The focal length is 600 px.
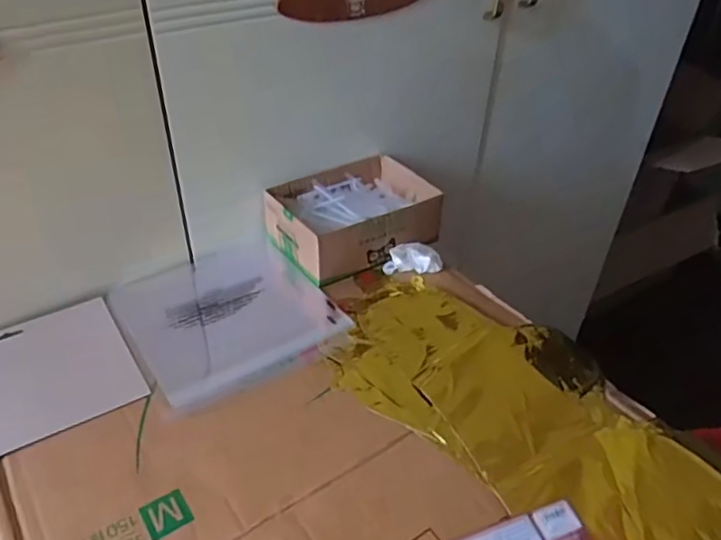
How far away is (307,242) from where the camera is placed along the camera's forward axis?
675 millimetres

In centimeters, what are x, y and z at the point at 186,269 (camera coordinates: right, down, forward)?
(-21.5, -0.1, 73.8)

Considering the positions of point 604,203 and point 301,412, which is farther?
point 604,203

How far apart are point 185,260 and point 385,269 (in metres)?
0.25

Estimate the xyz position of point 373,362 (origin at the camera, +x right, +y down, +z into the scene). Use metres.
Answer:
(0.013, 0.092, 0.600)

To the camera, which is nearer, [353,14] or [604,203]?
[353,14]

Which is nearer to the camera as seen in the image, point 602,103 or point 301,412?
point 301,412

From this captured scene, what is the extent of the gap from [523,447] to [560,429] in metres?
0.04

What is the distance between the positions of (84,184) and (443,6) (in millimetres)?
498

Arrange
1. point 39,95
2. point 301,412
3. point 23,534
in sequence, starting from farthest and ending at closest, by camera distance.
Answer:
point 39,95 > point 301,412 > point 23,534

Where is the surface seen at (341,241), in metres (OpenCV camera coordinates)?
(-0.022, -0.032, 0.671)

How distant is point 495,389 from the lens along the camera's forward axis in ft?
1.85

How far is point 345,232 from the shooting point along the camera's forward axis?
675 mm

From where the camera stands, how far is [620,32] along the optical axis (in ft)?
4.13

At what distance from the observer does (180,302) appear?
73.8 centimetres

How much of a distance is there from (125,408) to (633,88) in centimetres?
119.7

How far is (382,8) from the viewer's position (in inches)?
27.10

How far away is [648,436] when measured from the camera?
54.8 centimetres

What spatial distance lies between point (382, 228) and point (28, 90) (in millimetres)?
409

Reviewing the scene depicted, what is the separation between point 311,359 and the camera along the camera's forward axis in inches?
23.80

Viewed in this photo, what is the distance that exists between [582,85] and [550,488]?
3.670 ft

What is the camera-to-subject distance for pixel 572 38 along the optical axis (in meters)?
1.35

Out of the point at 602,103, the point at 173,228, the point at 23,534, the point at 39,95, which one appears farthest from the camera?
the point at 602,103
